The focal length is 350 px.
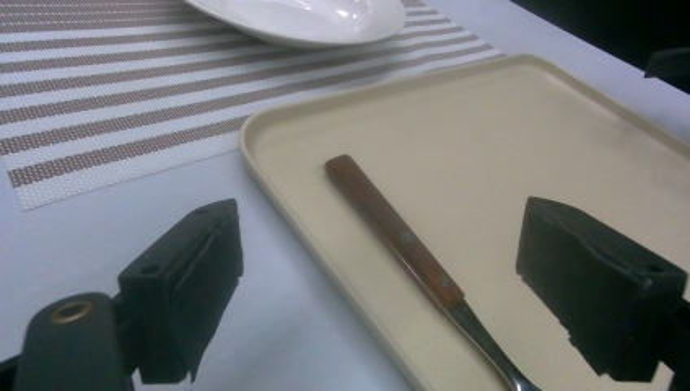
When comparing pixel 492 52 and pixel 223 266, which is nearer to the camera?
pixel 223 266

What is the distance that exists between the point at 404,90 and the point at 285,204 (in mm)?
164

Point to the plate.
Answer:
(301, 13)

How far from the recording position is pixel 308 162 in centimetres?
21.0

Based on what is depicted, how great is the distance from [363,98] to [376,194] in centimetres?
9.7

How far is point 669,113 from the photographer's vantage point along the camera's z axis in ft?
1.358

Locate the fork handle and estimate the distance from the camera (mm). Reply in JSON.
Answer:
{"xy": [391, 227], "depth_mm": 184}

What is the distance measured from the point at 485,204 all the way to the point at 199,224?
0.617 ft

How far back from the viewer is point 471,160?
25.1cm

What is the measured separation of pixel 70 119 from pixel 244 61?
125mm

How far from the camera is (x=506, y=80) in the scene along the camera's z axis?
35.7 centimetres

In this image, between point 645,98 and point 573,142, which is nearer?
point 573,142

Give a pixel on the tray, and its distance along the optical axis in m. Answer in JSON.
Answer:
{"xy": [505, 147], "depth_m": 0.274}

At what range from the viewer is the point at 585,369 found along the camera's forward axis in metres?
0.162

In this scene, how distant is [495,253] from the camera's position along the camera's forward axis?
19.8 cm

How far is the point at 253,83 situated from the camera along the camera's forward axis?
0.255 metres

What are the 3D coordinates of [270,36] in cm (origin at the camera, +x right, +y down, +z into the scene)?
(-5.3, -11.4, 25.2)

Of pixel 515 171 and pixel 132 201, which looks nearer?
pixel 132 201

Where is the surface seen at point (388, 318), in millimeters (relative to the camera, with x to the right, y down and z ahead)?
(19, 54, 156)

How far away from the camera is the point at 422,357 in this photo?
0.482 feet
